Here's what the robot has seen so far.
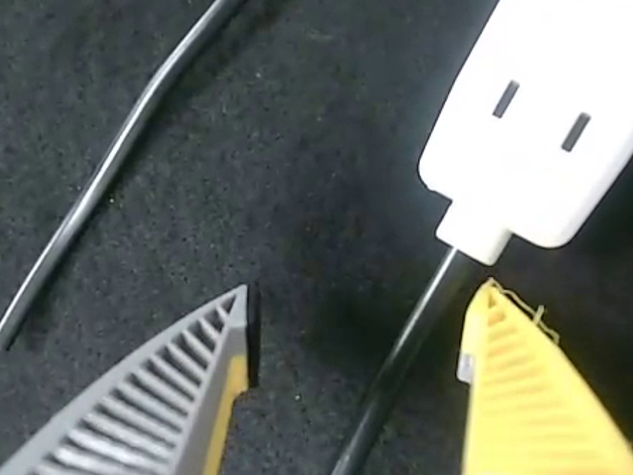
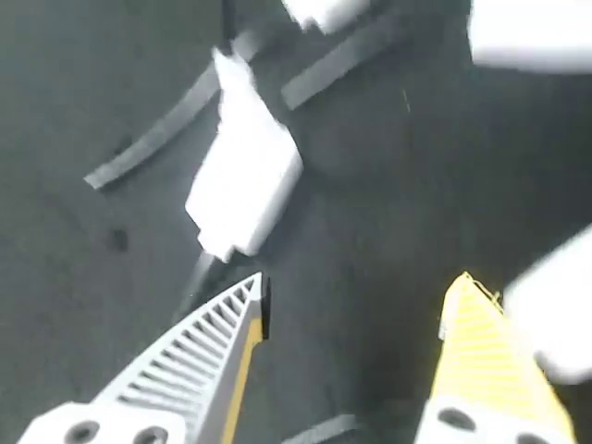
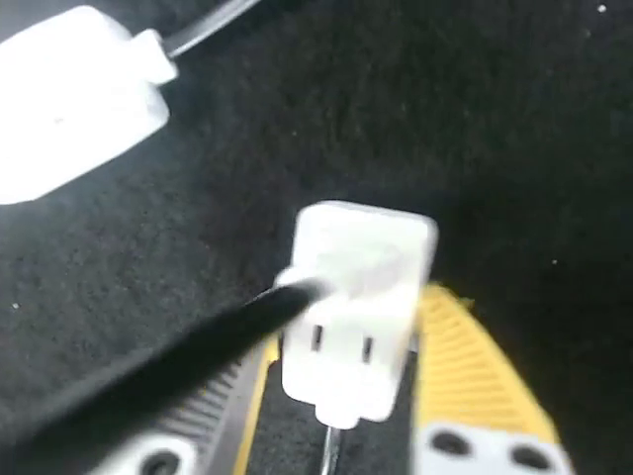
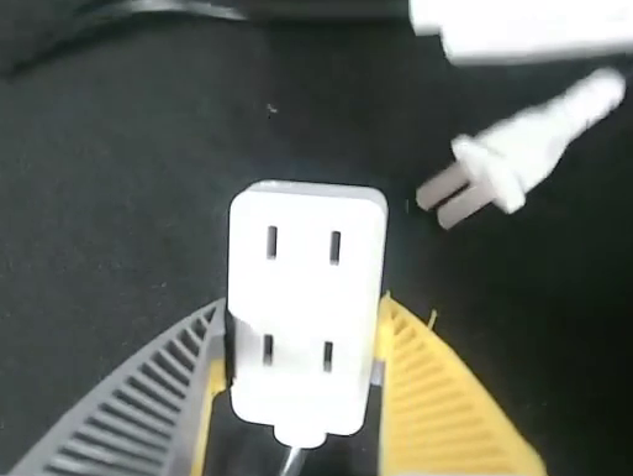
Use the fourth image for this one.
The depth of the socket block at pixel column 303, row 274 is twelve centimetres.
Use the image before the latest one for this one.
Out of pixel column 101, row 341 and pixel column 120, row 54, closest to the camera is pixel column 120, row 54.
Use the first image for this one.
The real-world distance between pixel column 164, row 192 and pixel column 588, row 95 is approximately nine centimetres.
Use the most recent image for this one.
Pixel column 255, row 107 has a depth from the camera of sixteen centimetres.
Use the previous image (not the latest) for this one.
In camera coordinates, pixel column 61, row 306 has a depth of thirteen centimetres.
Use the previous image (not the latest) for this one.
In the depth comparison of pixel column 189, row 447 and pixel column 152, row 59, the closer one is pixel column 189, row 447.
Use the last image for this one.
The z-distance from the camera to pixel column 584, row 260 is fifteen centimetres.
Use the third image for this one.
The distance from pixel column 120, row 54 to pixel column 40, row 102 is two centimetres.
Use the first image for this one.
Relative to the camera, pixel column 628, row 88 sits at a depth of ten centimetres.
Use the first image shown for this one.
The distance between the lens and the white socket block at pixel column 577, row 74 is ten centimetres.
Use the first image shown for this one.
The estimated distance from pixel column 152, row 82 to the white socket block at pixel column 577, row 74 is nine centimetres.
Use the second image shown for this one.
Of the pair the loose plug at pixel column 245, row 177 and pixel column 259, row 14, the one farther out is pixel column 259, row 14.
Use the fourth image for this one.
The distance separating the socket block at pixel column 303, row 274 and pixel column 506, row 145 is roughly six centimetres.
